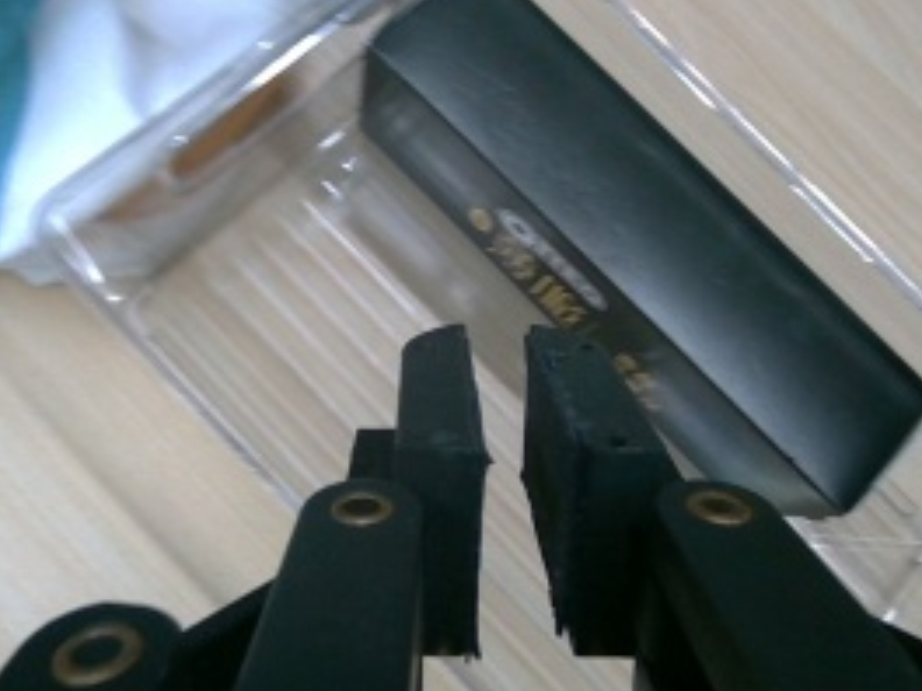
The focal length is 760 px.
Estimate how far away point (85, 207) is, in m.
0.188
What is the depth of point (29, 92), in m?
0.189
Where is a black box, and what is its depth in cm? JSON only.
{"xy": [626, 242], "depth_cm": 21.0}
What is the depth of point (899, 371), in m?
0.214
